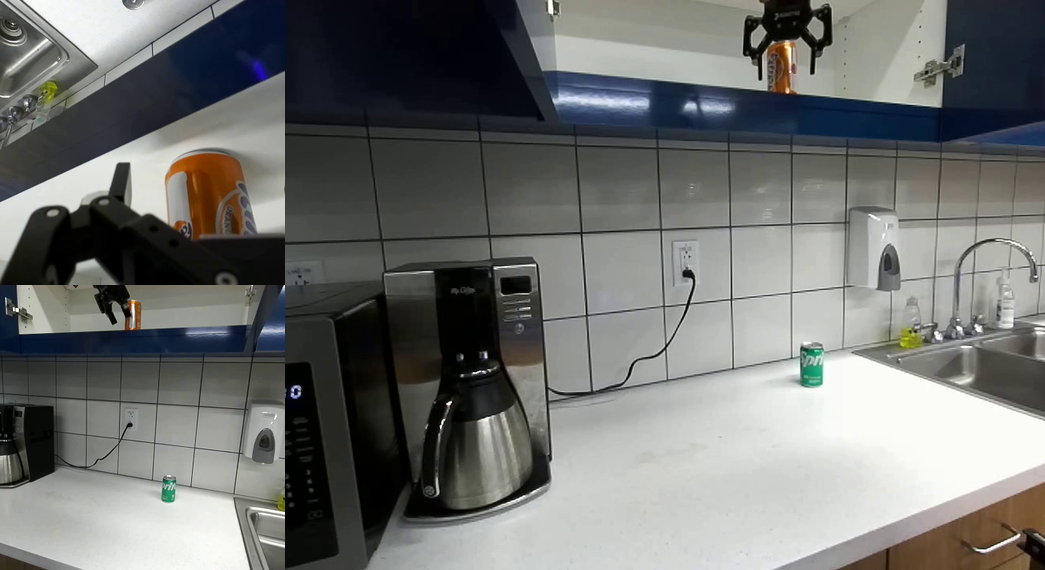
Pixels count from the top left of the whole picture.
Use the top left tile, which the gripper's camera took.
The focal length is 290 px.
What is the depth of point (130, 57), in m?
0.918
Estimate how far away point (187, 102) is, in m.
0.174
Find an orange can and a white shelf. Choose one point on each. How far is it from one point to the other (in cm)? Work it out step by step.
Orange can: pixel (209, 194), depth ≈ 17.4 cm
White shelf: pixel (28, 197), depth ≈ 25.0 cm
Offset in the image plane ≈ 14.2 cm
Depth offset = 25.0 − 17.4 = 7.6 cm
Straight-line distance = √(offset in the image plane² + depth offset²) = √(14.2² + 7.6²) = 16.1 cm
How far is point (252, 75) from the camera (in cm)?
15.5
